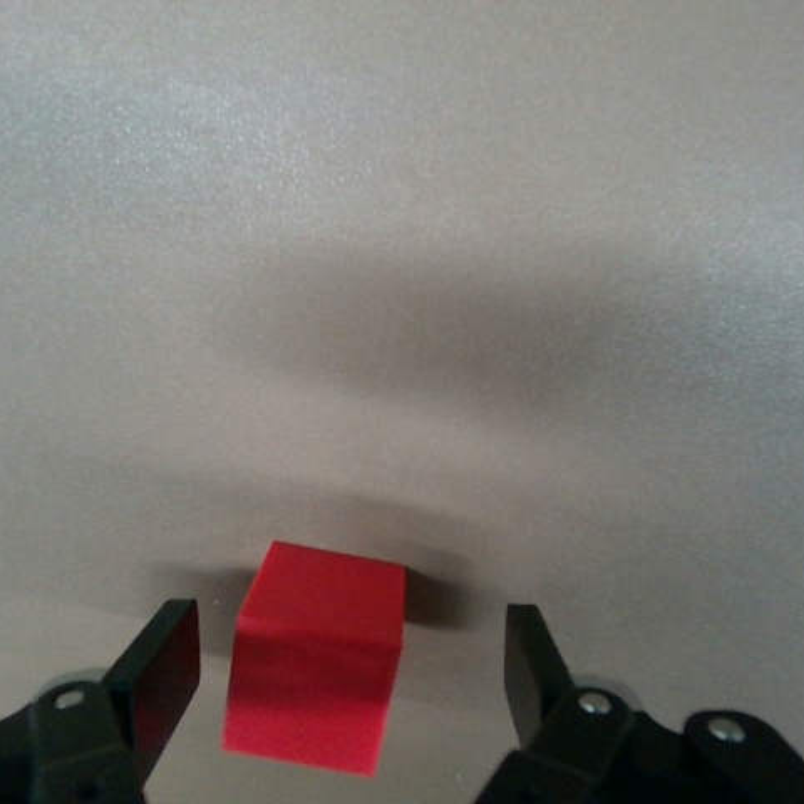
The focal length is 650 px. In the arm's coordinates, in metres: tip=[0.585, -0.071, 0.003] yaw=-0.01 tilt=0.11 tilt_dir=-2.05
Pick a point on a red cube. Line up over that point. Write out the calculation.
Red cube: at (312, 657)
Spot straight below the gripper: (351, 654)
Offset right in the image ≈ -0.005 m
Offset up in the image ≈ 0.017 m
Image right, in the arm's axes = (cos(yaw), sin(yaw)) = (cos(-0.01), sin(-0.01)) = (1.000, -0.010)
Image up, in the arm's axes = (-sin(yaw), cos(yaw)) = (0.010, 1.000)
Move = offset right · image right + offset up · image up = -0.005 · (1.000, -0.010) + 0.017 · (0.010, 1.000) = (-0.005, 0.017) m
Target = tip + move = (0.585, -0.071) + (-0.005, 0.017) = (0.580, -0.054) m
Distance to move = √((-0.005)² + 0.017²) = 0.018 m
Lined up to begin with (within 0.02 m)? 0.018 < 0.02, so yes
